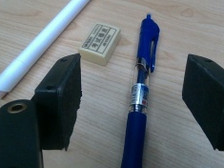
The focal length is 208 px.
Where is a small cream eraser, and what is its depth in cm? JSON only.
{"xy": [99, 45], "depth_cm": 15.6}
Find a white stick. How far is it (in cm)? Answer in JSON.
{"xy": [49, 37], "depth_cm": 16.6}
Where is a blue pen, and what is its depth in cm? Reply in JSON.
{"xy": [139, 93], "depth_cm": 13.4}
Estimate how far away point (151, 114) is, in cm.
13.7
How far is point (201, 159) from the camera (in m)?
0.120
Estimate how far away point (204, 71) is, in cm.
8.3
